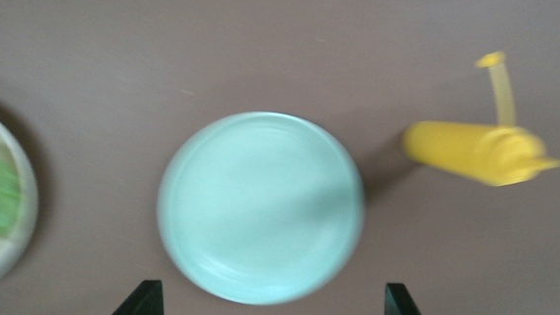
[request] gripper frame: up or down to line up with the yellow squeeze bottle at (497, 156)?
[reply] up
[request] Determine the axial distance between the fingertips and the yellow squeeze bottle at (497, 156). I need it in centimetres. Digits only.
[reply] 12.7
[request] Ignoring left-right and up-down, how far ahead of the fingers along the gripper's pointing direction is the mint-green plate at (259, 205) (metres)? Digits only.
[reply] 0.236
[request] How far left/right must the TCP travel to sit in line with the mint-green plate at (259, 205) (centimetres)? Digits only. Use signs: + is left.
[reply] +3.2
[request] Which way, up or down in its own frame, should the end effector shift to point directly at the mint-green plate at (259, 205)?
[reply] down
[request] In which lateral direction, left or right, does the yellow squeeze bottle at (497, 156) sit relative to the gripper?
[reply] right
